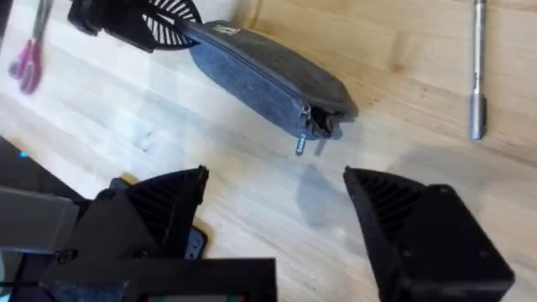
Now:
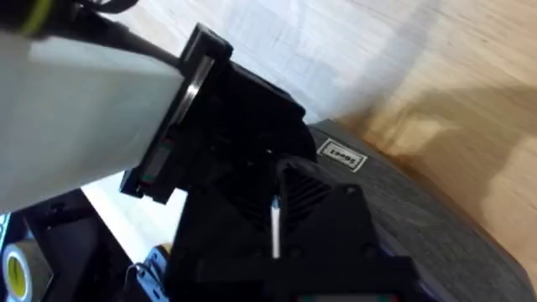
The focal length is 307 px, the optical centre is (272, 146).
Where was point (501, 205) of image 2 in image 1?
[321, 28]
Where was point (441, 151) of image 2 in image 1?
[283, 12]
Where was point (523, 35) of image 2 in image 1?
out of view
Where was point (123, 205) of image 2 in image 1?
[85, 161]
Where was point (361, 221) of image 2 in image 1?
on the gripper
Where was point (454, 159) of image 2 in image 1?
[291, 14]
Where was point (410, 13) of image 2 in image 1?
out of view
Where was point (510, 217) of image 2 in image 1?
[328, 32]
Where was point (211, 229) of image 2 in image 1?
on the gripper
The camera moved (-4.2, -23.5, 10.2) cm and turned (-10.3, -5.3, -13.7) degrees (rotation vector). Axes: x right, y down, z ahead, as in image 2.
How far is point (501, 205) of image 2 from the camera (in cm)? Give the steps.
In image 1: (321, 28)
Lens distortion: small
Without the rotation = (321, 28) rotated by (10.3, 5.3, 13.7) degrees = (393, -23)
Disparity in y = -23 − 205 = -228 px
Pixels from centre = -23 − 146 = -169 px
Depth = (focal length × move down − pixels from centre × move ahead) / disparity = (307 × (-23.5) − (-169) × 10.2) / (-228) = (-7214.5 − (-1723.8)) / (-228) = -5490.7 / (-228) = 24.1 cm
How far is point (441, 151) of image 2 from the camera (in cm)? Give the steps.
In image 1: (283, 12)
Lens distortion: small
Without the rotation = (283, 12) rotated by (10.3, 5.3, 13.7) degrees = (356, -51)
Disparity in y = -51 − 151 = -202 px
Pixels from centre = -51 − 146 = -197 px
Depth = (focal length × move down − pixels from centre × move ahead) / disparity = (307 × (-23.5) − (-197) × 10.2) / (-202) = (-7214.5 − (-2009.4)) / (-202) = -5205.1 / (-202) = 25.8 cm
